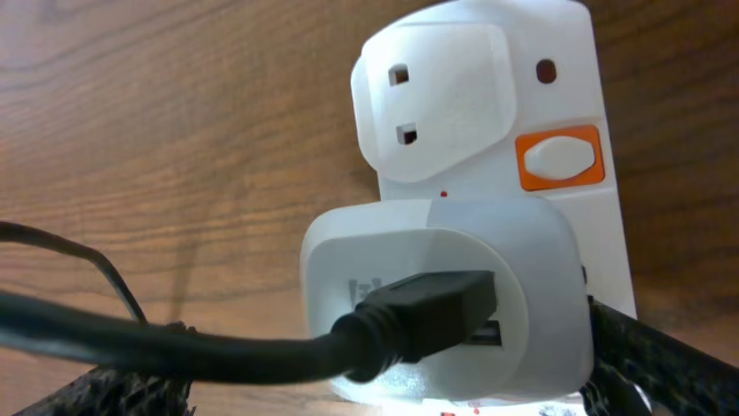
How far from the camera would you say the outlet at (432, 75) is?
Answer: Depth: 11.0 cm.
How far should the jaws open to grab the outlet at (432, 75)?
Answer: 4.7 cm
